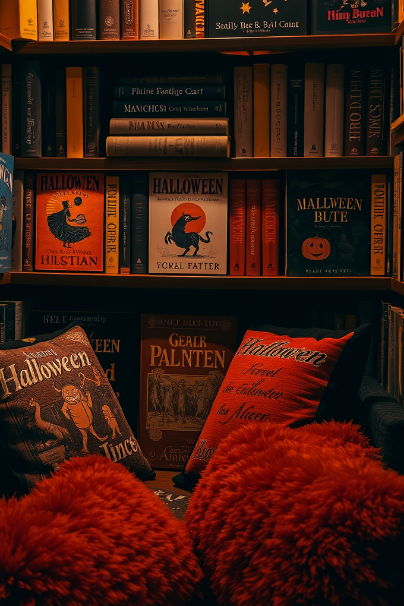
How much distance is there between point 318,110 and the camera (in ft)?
5.53

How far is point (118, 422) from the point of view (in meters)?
1.44

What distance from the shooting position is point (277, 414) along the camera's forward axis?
137 centimetres

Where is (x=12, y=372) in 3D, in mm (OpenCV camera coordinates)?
(-406, 148, 1261)

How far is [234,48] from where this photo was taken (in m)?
1.64

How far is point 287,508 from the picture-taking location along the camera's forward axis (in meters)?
0.88

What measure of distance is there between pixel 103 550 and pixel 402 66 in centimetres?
134

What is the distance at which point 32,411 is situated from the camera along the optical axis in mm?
1252

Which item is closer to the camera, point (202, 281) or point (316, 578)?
point (316, 578)

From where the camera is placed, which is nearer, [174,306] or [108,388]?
[108,388]

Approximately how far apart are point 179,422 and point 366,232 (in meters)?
0.77

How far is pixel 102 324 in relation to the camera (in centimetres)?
177

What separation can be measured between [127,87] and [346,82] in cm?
63

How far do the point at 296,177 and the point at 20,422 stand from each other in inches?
40.1

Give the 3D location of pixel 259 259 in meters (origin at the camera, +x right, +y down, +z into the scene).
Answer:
(0.17, -0.13, 1.73)

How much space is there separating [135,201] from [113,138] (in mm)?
195

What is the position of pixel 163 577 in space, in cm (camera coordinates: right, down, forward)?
(-6, 42, 94)

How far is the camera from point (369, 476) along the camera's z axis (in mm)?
875

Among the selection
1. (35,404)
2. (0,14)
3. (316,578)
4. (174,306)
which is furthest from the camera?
(174,306)

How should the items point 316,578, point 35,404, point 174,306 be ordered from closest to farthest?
1. point 316,578
2. point 35,404
3. point 174,306

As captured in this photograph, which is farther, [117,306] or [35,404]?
[117,306]

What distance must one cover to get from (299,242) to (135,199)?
19.7 inches

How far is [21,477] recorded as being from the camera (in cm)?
122
